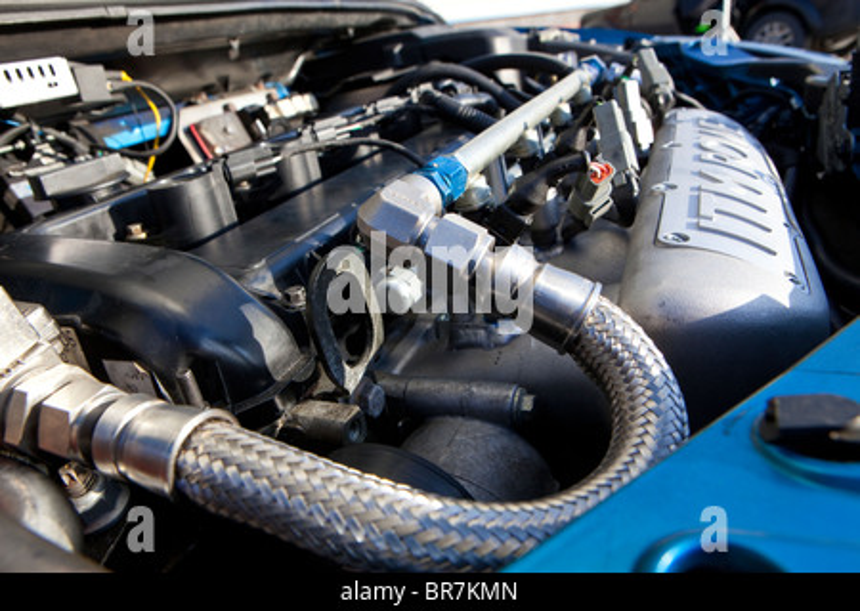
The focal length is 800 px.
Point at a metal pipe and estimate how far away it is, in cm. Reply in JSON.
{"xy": [518, 123], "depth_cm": 54.4}
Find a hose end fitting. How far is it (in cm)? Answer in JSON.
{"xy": [446, 176], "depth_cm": 42.1}
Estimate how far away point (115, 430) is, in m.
0.324
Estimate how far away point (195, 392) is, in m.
0.394
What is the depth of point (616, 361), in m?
0.388
